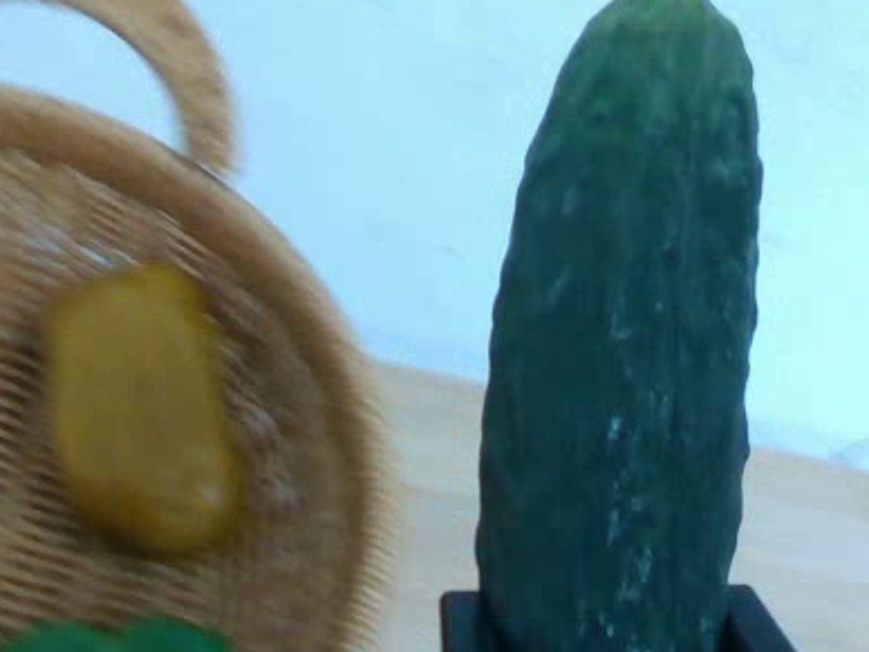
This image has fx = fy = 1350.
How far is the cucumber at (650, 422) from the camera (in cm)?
16.7
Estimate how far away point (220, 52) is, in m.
0.515
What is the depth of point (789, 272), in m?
0.538
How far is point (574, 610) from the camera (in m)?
0.164
